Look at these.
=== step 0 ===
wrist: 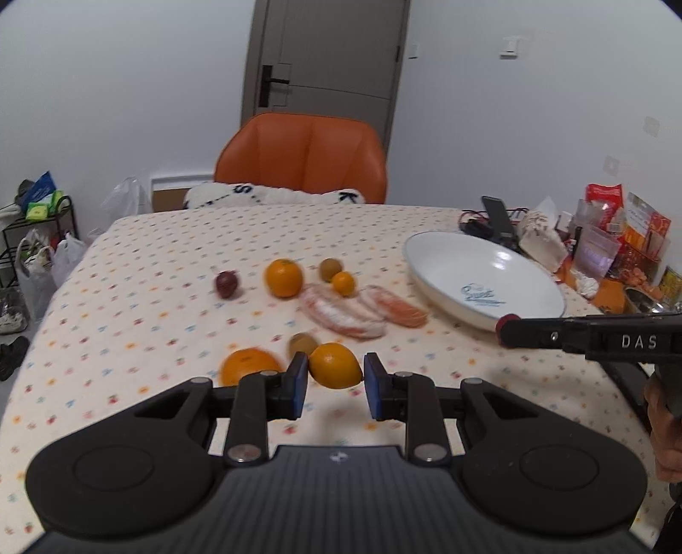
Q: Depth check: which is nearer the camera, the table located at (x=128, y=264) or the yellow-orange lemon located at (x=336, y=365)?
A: The yellow-orange lemon
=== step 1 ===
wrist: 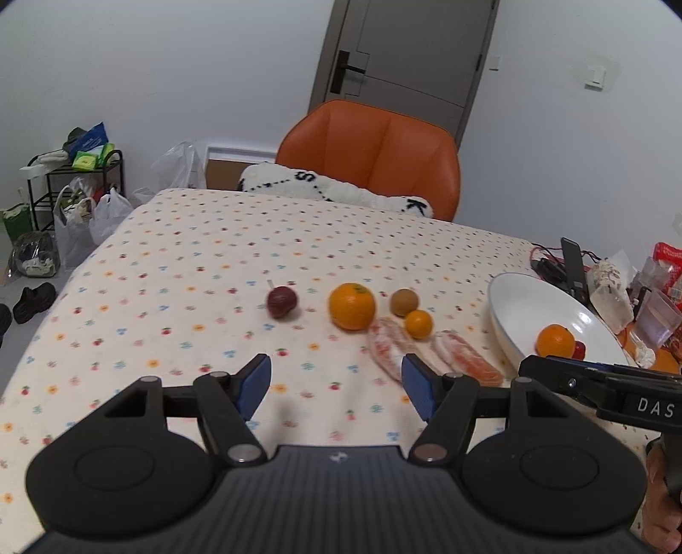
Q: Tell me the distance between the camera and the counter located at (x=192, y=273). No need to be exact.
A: 275 millimeters
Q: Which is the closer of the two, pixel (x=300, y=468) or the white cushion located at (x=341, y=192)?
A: Pixel (x=300, y=468)
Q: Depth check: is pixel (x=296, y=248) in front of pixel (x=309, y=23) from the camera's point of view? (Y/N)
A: Y
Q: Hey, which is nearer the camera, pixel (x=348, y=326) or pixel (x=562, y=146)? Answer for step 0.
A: Pixel (x=348, y=326)
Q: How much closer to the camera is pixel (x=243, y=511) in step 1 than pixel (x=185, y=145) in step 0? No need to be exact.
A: 1376 millimeters
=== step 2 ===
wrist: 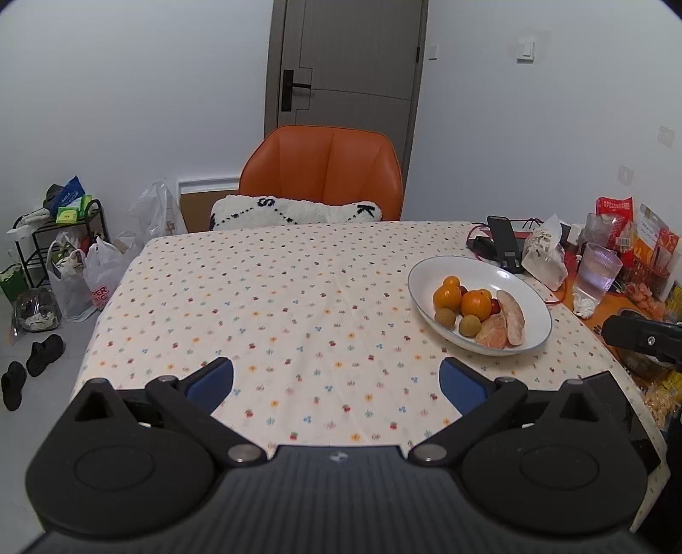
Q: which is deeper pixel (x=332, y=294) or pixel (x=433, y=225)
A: Pixel (x=433, y=225)
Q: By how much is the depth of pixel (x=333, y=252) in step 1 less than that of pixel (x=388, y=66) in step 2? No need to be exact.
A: 1133 millimeters
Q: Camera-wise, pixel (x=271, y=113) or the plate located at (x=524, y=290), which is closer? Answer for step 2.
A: The plate located at (x=524, y=290)
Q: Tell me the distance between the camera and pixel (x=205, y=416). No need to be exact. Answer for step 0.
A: 83 millimeters
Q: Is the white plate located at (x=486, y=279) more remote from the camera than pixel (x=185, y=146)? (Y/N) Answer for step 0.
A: N
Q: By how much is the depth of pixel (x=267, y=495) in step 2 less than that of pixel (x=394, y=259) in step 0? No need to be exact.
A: 370 millimeters
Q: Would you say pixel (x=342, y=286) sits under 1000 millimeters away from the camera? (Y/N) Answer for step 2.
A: Y
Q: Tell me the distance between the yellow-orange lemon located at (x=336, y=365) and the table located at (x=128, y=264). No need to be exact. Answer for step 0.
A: 319 millimeters
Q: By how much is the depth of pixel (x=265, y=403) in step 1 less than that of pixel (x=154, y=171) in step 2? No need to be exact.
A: 1288 millimeters
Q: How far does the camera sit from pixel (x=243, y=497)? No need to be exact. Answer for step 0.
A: 45 millimeters
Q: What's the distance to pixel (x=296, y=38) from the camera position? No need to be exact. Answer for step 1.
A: 1208 millimeters
